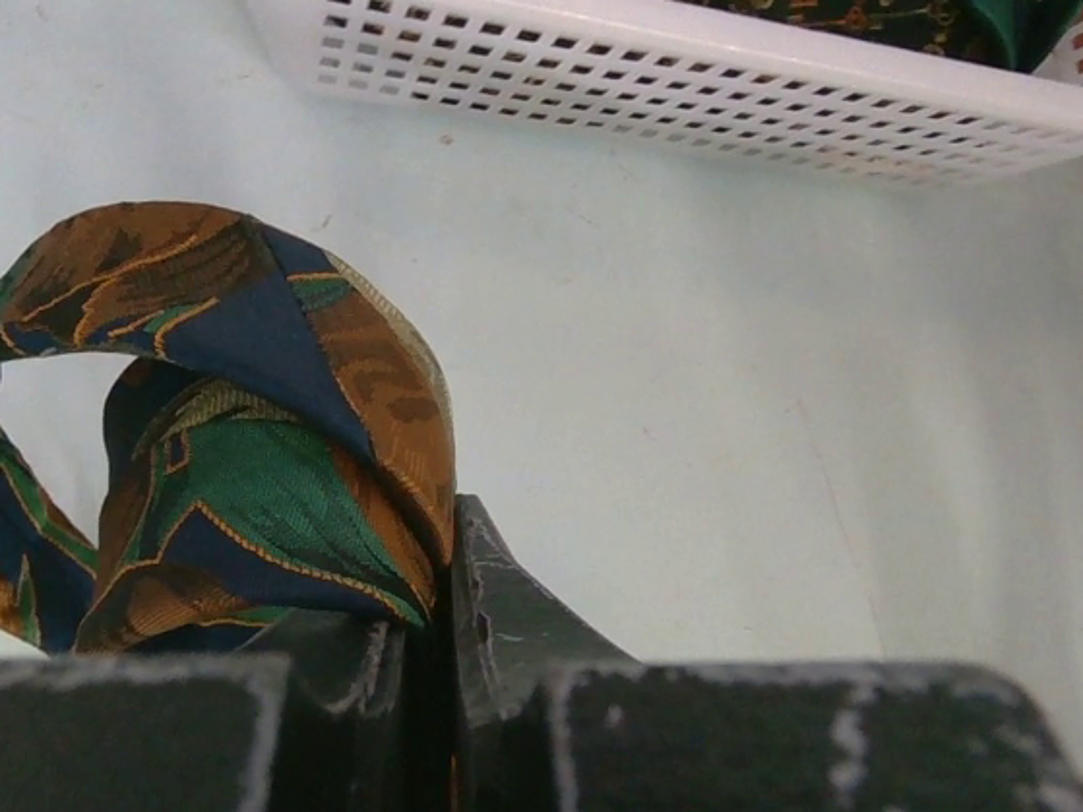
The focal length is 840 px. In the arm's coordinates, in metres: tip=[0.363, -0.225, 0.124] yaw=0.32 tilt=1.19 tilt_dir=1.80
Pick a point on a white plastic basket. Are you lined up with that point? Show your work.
White plastic basket: at (398, 24)
Spot straight below the gripper: (352, 577)
Error right in the picture: about -0.002 m
Error up in the picture: about 0.144 m
Picture right, in the arm's axes = (cos(yaw), sin(yaw)) = (cos(0.32), sin(0.32)) = (0.949, 0.315)
Picture up, in the arm's axes = (-sin(yaw), cos(yaw)) = (-0.315, 0.949)
Move = error right * picture right + error up * picture up = -0.002 * (0.949, 0.315) + 0.144 * (-0.315, 0.949) = (-0.047, 0.136) m
Goal = tip + move = (0.363, -0.225) + (-0.047, 0.136) = (0.316, -0.089) m
Length of the move = sqrt((-0.047)^2 + 0.136^2) = 0.144 m
Lined up (within 0.02 m)? 0.144 >= 0.02, so no
